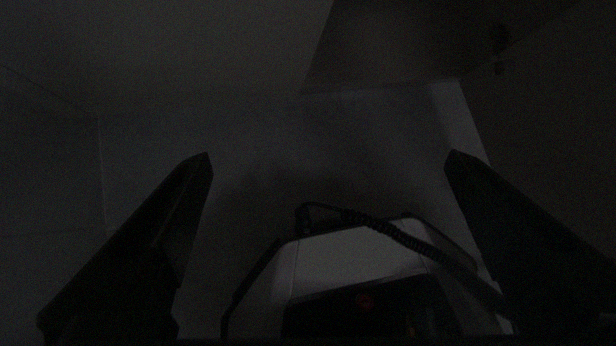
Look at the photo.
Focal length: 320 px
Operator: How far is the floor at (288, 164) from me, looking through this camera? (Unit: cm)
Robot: 75.0 centimeters
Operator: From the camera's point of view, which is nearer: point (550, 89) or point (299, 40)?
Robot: Point (299, 40)
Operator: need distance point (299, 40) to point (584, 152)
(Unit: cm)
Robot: 48.0 centimeters
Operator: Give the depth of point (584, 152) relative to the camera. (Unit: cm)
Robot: 48.7 centimeters
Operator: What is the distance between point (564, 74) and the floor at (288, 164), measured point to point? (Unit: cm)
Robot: 54.1 centimeters
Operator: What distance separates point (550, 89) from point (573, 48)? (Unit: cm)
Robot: 6.9 centimeters
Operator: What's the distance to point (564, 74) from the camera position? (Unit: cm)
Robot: 48.5 centimeters
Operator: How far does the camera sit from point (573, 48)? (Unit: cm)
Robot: 46.5 centimeters
